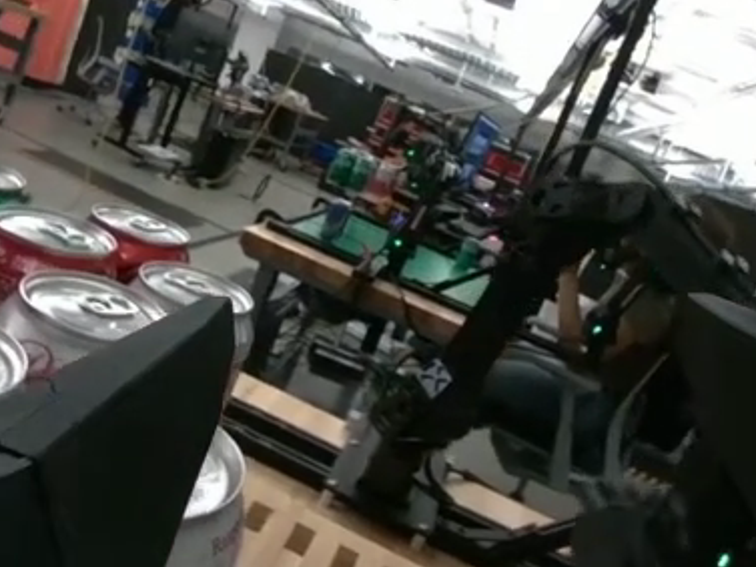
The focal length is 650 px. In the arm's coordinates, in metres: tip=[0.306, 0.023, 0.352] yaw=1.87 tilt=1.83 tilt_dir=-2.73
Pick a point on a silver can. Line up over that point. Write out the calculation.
Silver can: pixel (71, 311)
Spot straight below the gripper: below the image
Error right in the image ≈ -0.106 m
Error up in the image ≈ 0.113 m
Image right, in the arm's axes = (cos(yaw), sin(yaw)) = (cos(1.87), sin(1.87)) = (-0.295, 0.956)
Image up, in the arm's axes = (-sin(yaw), cos(yaw)) = (-0.956, -0.295)
Move = error right · image right + error up · image up = -0.106 · (-0.295, 0.956) + 0.113 · (-0.956, -0.295) = (-0.077, -0.135) m
New position = tip + move = (0.306, 0.023) + (-0.077, -0.135) = (0.229, -0.112) m
Length of the move = √((-0.077)² + (-0.135)²) = 0.155 m
Lined up before moving (within 0.02 m)? 0.155 ≥ 0.02, so no
